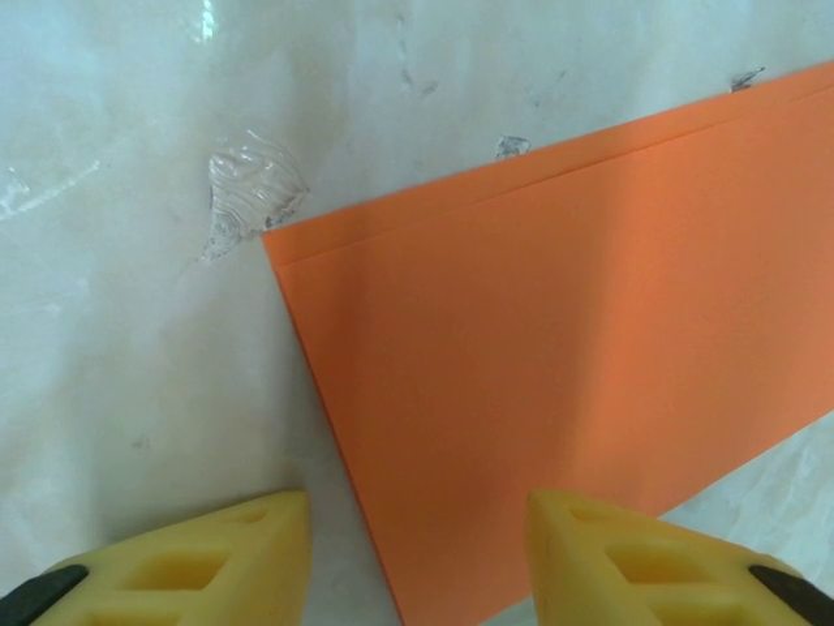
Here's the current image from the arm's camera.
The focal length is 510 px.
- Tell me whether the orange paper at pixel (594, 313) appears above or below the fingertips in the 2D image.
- above
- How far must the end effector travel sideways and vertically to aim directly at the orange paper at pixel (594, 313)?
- right by 3.5 cm / up by 2.9 cm
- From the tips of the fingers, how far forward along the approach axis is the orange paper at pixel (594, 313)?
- 2.4 cm
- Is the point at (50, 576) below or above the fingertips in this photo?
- below
